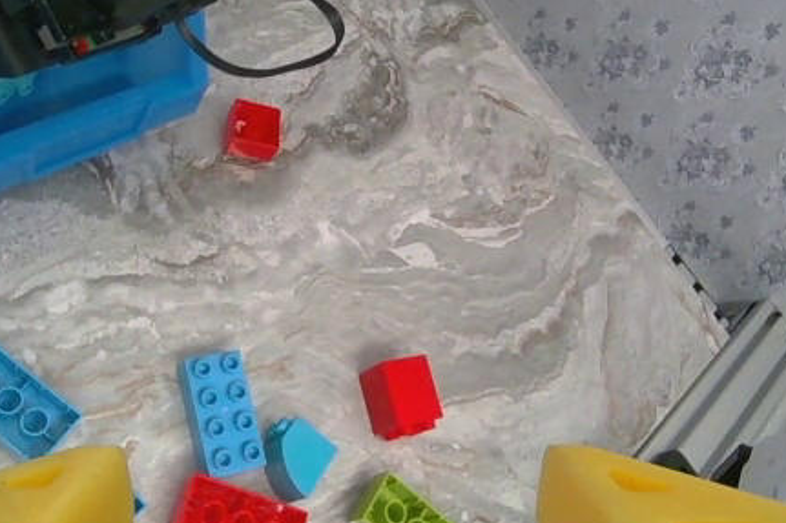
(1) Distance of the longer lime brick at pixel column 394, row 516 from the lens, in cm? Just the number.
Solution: 39.6
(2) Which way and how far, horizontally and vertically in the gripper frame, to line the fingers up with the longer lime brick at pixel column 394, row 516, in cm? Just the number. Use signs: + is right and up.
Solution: 3.5, -25.0
